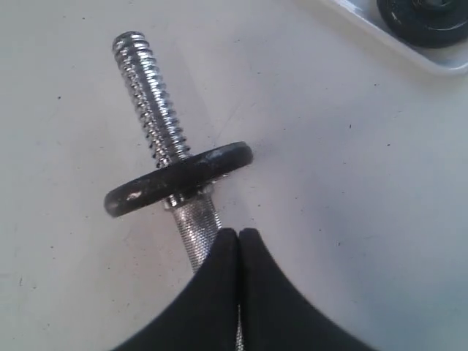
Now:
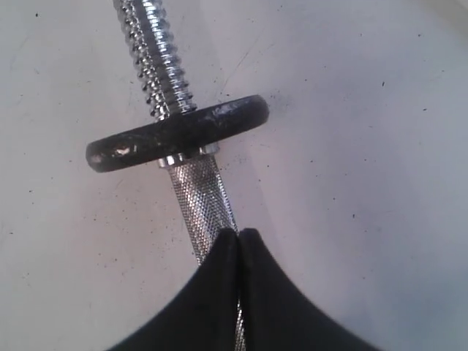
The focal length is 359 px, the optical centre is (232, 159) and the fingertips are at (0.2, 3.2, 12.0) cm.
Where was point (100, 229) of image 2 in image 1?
[114, 276]
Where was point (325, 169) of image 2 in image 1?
[308, 203]
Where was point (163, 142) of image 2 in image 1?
[167, 183]
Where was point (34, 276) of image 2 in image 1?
[55, 326]
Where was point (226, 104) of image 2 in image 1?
[216, 150]
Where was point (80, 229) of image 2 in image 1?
[95, 278]
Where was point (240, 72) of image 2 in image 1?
[229, 127]
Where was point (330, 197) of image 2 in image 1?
[316, 228]
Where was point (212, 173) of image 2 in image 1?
[209, 210]
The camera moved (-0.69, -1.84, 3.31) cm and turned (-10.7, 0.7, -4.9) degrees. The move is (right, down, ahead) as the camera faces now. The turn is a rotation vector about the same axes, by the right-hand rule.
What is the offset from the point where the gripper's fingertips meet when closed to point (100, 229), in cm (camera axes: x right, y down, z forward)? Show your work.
Same point in image 1: (114, 276)
Lens distortion: small
Without the rotation = (114, 276) rotated by (10.7, -0.7, 4.9) degrees = (107, 196)
Shift in y = 196 − 229 = -33 px
Pixels from centre = 196 − 159 = 37 px
Depth = (focal length × move down − pixels from centre × move ahead) ÷ shift = (359 × (-1.84) − 37 × 3.31) ÷ (-33) = (-660.56 − 122.47) ÷ (-33) = -783.03 ÷ (-33) = 23.7 cm
Right of the camera = (x − centre x) × depth ÷ focal length = (100 − 232) × 23.7 ÷ 359 = -8.7 cm
Down from the camera = (y − centre y) × depth ÷ focal length = (229 − 159) × 23.7 ÷ 359 = 4.6 cm
From the fingertips = (right, down, depth) − fingertips = (-8.7, 4.6, 23.7) − (0.2, 3.2, 12.0) = (-8.9, 1.4, 11.7) cm
Between the fingers? no
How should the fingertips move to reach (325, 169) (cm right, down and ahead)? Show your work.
Same point in image 1: (308, 203)
Lens distortion: small
Without the rotation = (308, 203) rotated by (10.7, -0.7, 4.9) degrees = (302, 142)
Shift in y = 142 − 169 = -27 px
Pixels from centre = 142 − 159 = -17 px
Depth = (focal length × move down − pixels from centre × move ahead) ÷ shift = (359 × (-1.84) − (-17) × 3.31) ÷ (-27) = (-660.56 − (-56.27)) ÷ (-27) = -604.29 ÷ (-27) = 22.4 cm
Right of the camera = (x − centre x) × depth ÷ focal length = (325 − 232) × 22.4 ÷ 359 = 5.8 cm
Down from the camera = (y − centre y) × depth ÷ focal length = (169 − 159) × 22.4 ÷ 359 = 0.6 cm
From the fingertips = (right, down, depth) − fingertips = (5.8, 0.6, 22.4) − (0.2, 3.2, 12.0) = (5.6, -2.6, 10.4) cm
Between the fingers? no
